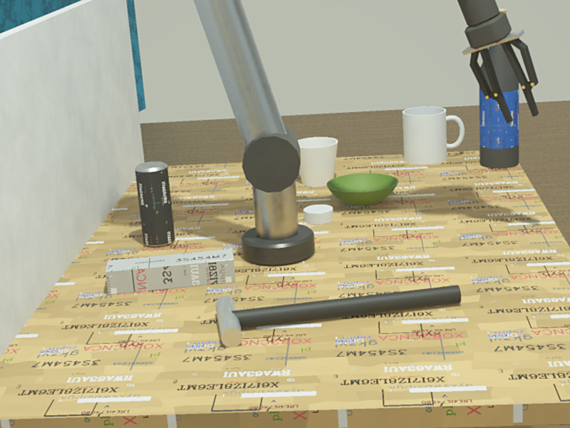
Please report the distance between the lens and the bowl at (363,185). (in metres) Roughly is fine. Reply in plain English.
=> Approximately 1.9 meters.
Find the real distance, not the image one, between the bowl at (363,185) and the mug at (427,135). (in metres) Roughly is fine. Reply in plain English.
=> Looks like 0.2 meters.
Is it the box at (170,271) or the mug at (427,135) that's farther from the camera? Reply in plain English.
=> That's the mug.
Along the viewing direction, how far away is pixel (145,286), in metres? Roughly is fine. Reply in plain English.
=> 1.5 meters, roughly.
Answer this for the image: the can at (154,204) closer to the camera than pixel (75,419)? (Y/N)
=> N.
